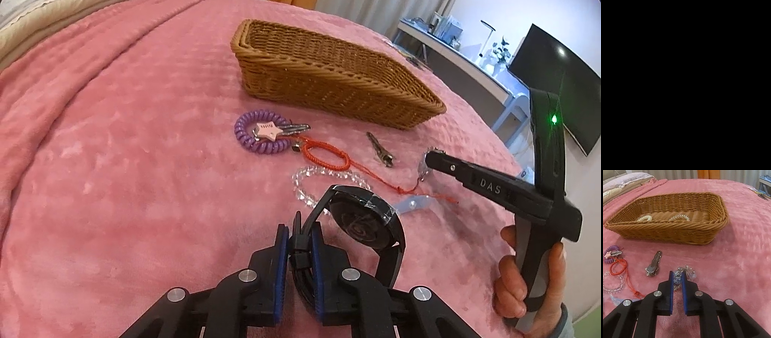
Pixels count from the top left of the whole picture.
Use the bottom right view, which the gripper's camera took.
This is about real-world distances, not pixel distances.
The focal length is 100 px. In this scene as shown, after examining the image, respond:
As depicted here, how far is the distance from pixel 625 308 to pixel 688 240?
0.497ft

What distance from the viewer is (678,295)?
5.10 inches

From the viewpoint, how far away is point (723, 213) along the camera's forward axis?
149 millimetres

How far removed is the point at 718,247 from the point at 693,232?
6.5 cm

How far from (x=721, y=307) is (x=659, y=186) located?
1.007m

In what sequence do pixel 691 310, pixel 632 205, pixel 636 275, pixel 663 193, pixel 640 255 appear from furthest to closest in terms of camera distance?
pixel 663 193, pixel 632 205, pixel 640 255, pixel 636 275, pixel 691 310

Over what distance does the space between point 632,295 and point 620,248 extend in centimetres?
13.4

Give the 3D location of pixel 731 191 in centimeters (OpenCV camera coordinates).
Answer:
(29.0, -38.6, 49.3)

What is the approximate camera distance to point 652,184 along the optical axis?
92.2 centimetres

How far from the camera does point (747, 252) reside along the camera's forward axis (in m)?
0.171

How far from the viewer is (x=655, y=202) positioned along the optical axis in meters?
0.288

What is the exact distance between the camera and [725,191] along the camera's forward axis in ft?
1.567

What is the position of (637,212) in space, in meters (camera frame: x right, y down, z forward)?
(-0.169, -0.146, 0.290)

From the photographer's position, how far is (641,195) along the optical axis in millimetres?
583

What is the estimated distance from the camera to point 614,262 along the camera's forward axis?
170mm

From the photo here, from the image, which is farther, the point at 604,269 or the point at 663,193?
the point at 663,193

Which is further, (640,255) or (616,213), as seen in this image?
(616,213)

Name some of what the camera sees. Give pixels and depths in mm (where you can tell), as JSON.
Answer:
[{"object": "clear coil band", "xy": [680, 217]}, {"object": "red cord bracelet", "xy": [618, 269]}, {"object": "purple coil keyring", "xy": [605, 259]}, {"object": "metal hair clip", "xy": [654, 264], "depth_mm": 162}, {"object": "clear bead bracelet", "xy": [612, 282]}, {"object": "wicker basket", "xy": [671, 231], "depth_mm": 161}]
